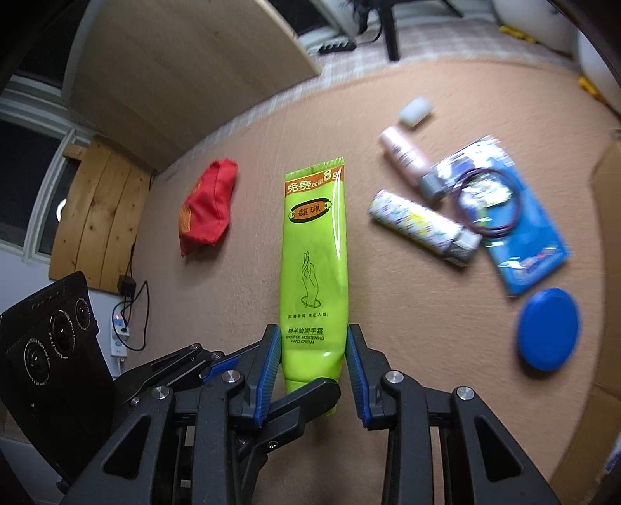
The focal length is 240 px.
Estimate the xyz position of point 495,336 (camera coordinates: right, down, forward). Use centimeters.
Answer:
(11.8, 4.3, 11.6)

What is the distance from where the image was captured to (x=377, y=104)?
20.0 cm

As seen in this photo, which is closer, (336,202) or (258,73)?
(336,202)

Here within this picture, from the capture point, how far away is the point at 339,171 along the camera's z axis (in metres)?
0.142

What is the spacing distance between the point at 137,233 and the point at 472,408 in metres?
0.807

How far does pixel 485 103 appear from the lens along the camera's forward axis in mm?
134

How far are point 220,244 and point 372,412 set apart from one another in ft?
0.906

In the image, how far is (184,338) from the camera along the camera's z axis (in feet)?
1.009

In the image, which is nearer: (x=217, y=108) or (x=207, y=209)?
(x=207, y=209)

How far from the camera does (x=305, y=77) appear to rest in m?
0.273

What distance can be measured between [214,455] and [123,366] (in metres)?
0.728

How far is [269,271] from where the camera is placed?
23.3 centimetres

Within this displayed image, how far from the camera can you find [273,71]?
26.7 centimetres

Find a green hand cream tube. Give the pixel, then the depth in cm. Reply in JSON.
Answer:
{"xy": [314, 249], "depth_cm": 13.6}

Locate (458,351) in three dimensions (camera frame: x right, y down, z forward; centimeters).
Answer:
(9.6, 5.4, 12.8)

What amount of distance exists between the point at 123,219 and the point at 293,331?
2.391 feet

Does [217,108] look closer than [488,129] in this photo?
No

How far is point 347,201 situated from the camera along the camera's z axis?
198 mm
